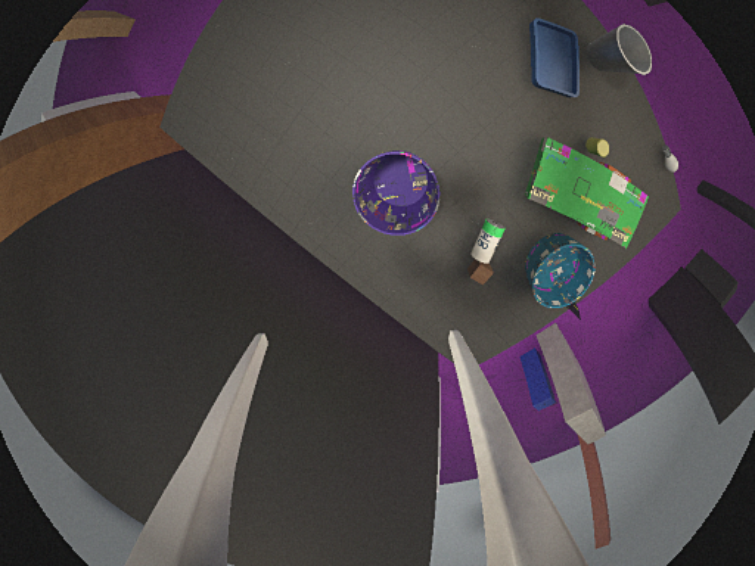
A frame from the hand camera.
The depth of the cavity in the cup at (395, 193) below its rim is 0.087 m.
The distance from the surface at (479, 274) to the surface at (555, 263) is 0.154 m.
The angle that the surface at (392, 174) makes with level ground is 0 deg.
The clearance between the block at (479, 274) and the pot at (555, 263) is 0.064 m.
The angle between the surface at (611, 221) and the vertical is 77 deg.
